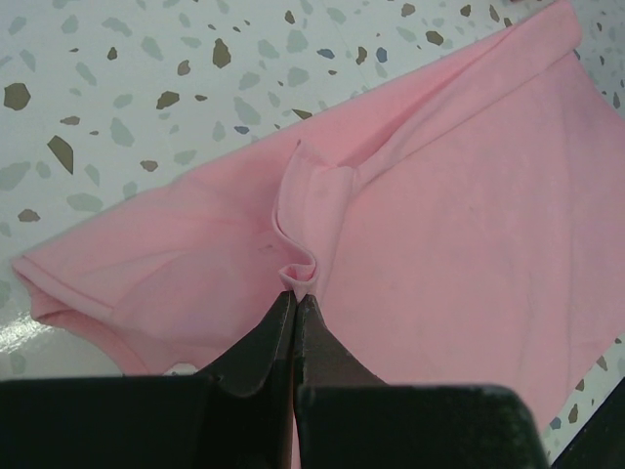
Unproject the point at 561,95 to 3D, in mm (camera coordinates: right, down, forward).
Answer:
(279, -164, 434)

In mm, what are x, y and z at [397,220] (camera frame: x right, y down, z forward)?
(68, -15, 327)

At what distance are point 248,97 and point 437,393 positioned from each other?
300 millimetres

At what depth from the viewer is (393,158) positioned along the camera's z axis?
33.0cm

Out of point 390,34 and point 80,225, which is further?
point 390,34

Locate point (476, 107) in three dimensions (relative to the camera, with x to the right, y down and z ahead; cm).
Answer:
(15.6, -12.9, 37.6)

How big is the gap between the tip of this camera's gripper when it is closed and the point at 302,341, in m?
0.054

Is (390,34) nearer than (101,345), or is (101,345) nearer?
(101,345)

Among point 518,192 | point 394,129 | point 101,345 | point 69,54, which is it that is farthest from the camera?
point 518,192

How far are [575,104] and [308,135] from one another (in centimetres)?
34.4

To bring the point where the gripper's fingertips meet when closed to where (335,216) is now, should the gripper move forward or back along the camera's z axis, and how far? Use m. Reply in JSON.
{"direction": "forward", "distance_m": 0.093}

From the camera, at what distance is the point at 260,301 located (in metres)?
0.261

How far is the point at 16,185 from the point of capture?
0.769 ft

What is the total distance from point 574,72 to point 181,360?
523 millimetres

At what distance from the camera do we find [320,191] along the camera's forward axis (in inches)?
9.47

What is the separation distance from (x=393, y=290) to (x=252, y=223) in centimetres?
12.8

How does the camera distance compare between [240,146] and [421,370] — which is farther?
[421,370]

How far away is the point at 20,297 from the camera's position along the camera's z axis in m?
0.226

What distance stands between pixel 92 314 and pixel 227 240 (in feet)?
0.310

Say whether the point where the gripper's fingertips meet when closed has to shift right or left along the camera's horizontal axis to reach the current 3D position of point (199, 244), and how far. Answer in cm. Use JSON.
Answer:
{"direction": "left", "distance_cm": 7.5}

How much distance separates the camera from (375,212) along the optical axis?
0.321 metres

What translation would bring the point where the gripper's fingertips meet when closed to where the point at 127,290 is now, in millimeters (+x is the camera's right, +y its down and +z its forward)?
(-113, 9, 91)

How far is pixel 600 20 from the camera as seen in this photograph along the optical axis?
484 mm

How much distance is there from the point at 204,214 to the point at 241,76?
117 mm

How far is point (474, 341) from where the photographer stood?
13.17 inches

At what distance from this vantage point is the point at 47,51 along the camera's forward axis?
253 millimetres

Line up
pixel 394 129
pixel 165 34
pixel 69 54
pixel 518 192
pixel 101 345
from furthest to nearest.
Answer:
1. pixel 518 192
2. pixel 394 129
3. pixel 165 34
4. pixel 69 54
5. pixel 101 345
